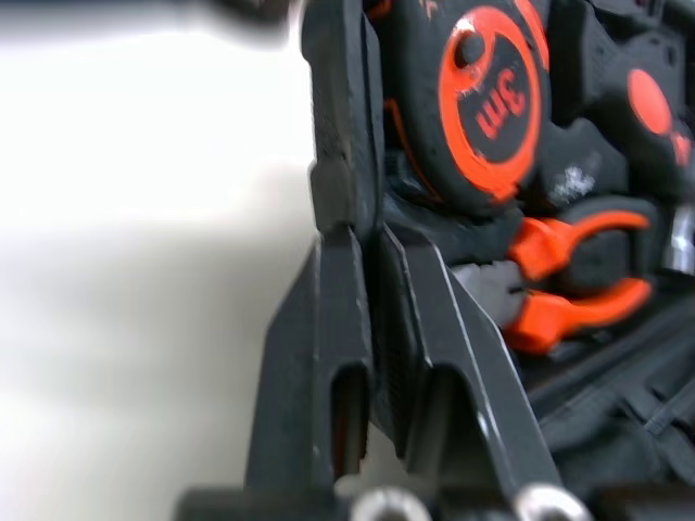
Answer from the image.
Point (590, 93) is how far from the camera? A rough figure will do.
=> Somewhere near 5 inches.
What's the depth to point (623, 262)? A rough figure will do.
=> About 6 inches from the camera.
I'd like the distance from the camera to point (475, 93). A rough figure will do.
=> Roughly 4 inches.
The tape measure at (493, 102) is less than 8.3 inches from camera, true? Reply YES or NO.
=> YES.
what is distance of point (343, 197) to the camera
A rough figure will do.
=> Approximately 3 inches.
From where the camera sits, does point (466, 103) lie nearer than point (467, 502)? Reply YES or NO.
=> NO.
